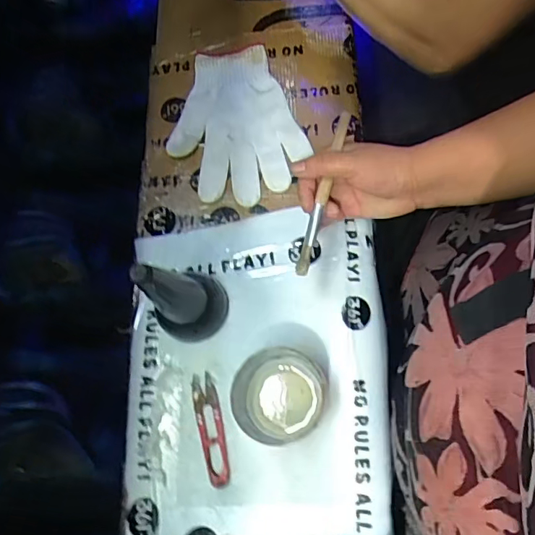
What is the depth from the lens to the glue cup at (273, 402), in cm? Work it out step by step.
Edges: (279, 347), (279, 445)
Actual size across the view ≈ 8.9 cm
Size in the image = 445 − 347 = 98 px
Focal length ≈ 490 px
Distance from the camera = focal length × actual size / size in the image = 490 × 8.9 / 98 = 44.5 cm
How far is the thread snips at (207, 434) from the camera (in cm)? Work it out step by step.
Edges: (199, 376), (221, 488)
Actual size across the view ≈ 10.8 cm
Size in the image = √((221 − 199)² + (488 − 376)²) = 114 px
Distance from the camera = focal length × actual size / size in the image = 490 × 10.8 / 114 = 46.4 cm
